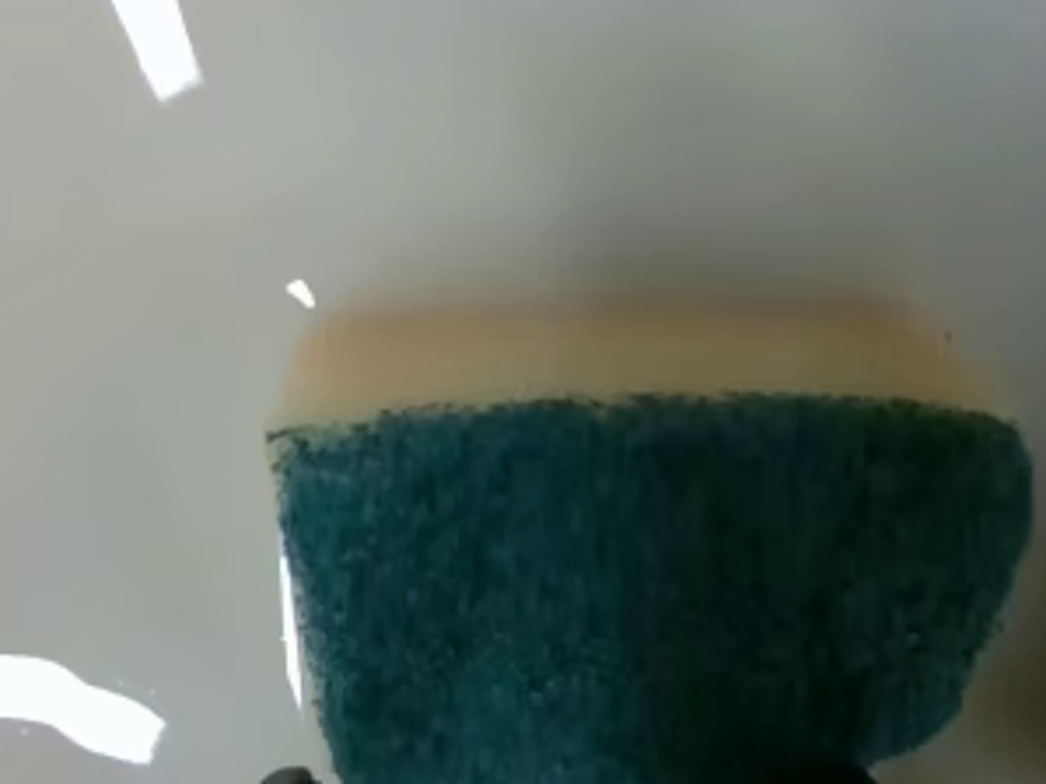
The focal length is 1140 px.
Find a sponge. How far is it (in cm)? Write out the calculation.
Position in the image: (659, 516)
Opposite edges: (309, 677), (963, 677)
Apparent span = 963 - 309 = 654 px
Physical span ≈ 4.9 cm
Distance = focal length · physical span / apparent span = 1140 · 4.9 / 654 = 8.5 cm
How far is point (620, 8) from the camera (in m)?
0.095
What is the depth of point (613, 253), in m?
0.100
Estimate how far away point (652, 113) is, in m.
0.097
